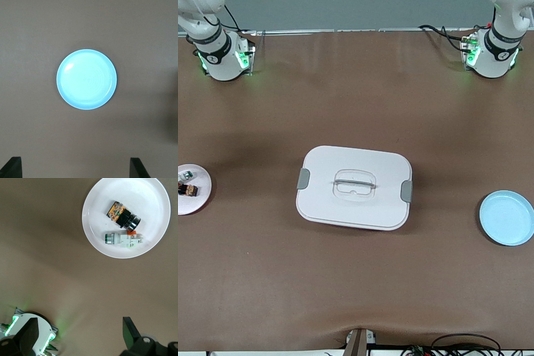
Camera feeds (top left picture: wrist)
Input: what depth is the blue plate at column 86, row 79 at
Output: approx. 581mm
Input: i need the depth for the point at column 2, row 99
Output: approx. 589mm
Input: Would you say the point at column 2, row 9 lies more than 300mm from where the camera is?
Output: yes
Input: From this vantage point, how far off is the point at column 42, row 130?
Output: approx. 598mm
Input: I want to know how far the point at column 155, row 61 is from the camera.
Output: approx. 584mm
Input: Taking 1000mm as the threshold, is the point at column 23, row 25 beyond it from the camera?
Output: no
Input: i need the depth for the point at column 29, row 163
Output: approx. 607mm
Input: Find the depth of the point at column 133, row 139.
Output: approx. 603mm
